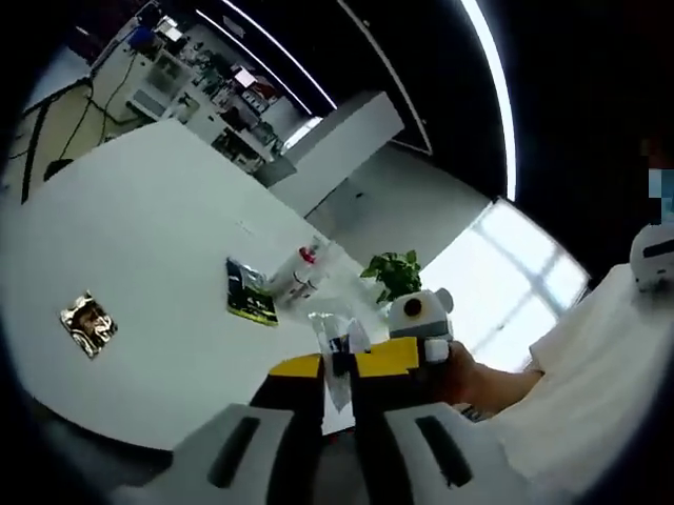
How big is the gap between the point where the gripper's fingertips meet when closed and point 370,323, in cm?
84.2

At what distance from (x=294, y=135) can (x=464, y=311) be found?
5.538 m

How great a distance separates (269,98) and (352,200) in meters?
3.703

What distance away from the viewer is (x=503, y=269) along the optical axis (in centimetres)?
208.0

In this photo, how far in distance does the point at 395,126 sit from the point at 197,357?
3.558 m

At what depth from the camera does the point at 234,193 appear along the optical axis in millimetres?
745

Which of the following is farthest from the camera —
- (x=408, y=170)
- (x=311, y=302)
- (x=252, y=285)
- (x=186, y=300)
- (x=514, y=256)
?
(x=408, y=170)

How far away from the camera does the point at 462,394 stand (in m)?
0.215

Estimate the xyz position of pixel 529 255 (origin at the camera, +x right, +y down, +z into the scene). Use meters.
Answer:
(2.246, 0.029, 1.943)

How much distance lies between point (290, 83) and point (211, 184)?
558.3 centimetres

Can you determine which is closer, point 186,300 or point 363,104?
point 186,300

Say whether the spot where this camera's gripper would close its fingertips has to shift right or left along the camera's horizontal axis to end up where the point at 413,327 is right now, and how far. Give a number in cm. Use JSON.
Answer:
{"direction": "right", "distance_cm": 8.9}

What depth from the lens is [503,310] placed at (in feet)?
6.245

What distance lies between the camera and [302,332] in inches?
18.94

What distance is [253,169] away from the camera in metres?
2.713

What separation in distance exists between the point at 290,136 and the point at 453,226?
472.4cm

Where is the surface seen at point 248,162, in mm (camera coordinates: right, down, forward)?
(-1226, -1190, 2582)

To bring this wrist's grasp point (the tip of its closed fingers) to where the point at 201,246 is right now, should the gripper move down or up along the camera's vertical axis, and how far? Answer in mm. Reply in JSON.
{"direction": "up", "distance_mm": 63}

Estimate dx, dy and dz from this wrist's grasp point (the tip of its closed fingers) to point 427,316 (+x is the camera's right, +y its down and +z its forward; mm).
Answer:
(104, 24, 117)

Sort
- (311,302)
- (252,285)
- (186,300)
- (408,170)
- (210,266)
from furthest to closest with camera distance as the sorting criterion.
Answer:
(408,170)
(311,302)
(252,285)
(210,266)
(186,300)

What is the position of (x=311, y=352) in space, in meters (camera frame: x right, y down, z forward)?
(-0.065, 0.218, 0.446)

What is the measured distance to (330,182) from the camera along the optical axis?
3163mm

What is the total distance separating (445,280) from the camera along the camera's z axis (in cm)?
242.8

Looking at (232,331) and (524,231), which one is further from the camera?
(524,231)

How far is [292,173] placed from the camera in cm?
211.7

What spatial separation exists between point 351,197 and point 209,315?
366.4 centimetres

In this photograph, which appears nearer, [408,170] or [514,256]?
[514,256]
